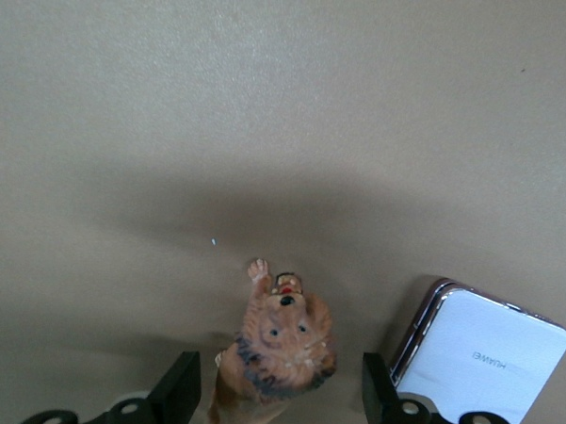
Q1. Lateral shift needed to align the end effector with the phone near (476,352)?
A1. Approximately 97 millimetres to the right.

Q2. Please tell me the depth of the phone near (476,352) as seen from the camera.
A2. Roughly 183 millimetres from the viewpoint.

